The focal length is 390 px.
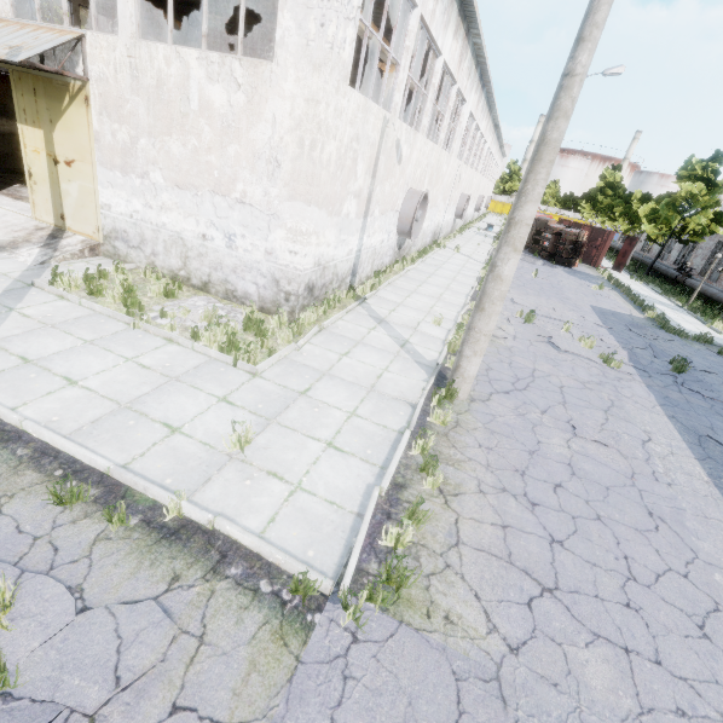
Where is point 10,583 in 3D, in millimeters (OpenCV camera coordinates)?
(-2920, 1841, 3229)

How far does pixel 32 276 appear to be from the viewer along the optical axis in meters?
9.15

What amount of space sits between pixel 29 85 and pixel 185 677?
14.0 metres

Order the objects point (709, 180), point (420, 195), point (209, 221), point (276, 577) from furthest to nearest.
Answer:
point (709, 180) > point (420, 195) > point (209, 221) > point (276, 577)

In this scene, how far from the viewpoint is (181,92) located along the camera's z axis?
8.61 meters

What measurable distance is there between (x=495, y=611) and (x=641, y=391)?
30.1 feet

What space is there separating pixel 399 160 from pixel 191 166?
7.21m

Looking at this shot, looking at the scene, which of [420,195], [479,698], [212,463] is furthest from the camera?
[420,195]

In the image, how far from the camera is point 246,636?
3543mm

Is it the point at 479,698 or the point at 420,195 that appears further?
the point at 420,195

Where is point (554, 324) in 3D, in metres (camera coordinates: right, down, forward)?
(7.31, -1.41, 14.72)

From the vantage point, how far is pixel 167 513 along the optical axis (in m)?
4.45

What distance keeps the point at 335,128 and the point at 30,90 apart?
858cm

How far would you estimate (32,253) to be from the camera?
400 inches

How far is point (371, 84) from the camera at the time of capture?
973 centimetres

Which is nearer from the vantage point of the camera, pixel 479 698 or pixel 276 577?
pixel 479 698

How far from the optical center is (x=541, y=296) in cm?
1878

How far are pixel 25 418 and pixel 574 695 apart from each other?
694cm

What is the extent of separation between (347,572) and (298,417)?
9.34ft

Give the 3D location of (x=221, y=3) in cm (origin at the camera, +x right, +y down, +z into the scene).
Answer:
(-753, -1933, 2034)

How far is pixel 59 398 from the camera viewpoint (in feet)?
18.7

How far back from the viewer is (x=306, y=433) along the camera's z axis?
20.3 feet

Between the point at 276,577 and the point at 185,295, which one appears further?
the point at 185,295
